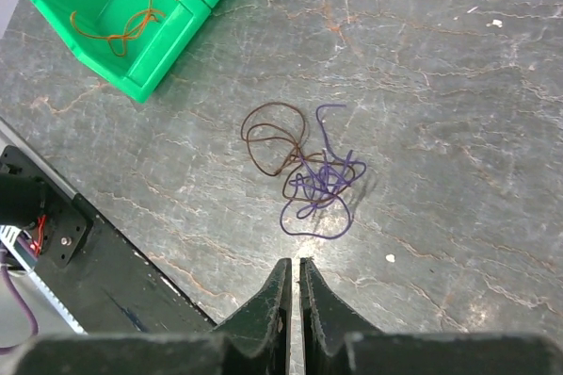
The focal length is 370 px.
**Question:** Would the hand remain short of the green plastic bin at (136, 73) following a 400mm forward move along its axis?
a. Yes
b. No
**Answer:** b.

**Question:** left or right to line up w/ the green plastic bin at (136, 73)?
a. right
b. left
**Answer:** b.

